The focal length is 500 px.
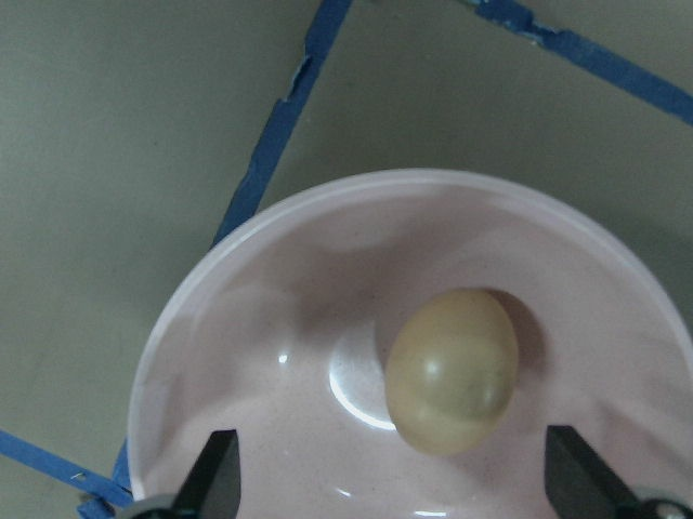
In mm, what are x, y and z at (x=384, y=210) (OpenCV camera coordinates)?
(10, -14, 148)

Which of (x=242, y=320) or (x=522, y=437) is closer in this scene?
(x=242, y=320)

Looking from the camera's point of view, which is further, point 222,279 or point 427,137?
point 427,137

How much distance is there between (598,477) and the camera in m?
0.115

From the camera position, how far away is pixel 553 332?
0.554 feet

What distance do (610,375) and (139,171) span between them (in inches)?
7.00

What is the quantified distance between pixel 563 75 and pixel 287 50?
10.1cm

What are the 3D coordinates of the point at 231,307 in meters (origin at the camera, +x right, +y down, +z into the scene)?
(-0.036, 0.015, 0.151)

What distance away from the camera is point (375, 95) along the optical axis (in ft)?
0.607

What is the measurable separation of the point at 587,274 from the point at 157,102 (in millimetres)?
159

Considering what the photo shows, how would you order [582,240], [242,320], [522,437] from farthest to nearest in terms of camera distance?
[522,437] → [242,320] → [582,240]

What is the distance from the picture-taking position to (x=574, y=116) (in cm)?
18.5

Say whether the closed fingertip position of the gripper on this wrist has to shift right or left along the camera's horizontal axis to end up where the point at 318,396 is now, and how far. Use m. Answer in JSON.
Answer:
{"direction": "left", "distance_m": 0.024}

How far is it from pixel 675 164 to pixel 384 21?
120 mm

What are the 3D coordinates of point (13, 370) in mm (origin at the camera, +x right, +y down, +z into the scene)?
(-137, 45, 202)

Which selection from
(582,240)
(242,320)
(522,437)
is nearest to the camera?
(582,240)

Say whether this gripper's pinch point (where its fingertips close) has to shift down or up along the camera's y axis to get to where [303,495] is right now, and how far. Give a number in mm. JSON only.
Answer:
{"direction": "down", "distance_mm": 26}

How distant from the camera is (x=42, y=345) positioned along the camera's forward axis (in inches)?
7.88

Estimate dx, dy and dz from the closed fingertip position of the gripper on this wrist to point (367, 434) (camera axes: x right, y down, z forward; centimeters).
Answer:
(-0.6, 0.9, 3.2)

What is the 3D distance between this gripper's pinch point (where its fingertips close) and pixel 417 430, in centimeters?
1.0

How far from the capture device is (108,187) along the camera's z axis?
19.1cm

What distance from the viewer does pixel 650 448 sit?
0.465 feet

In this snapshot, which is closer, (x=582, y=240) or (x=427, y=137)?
(x=582, y=240)

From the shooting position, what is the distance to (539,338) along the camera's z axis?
174 mm

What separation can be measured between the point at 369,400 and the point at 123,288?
105 millimetres

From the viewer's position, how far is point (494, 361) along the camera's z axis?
161 mm

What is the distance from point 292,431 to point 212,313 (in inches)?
2.63
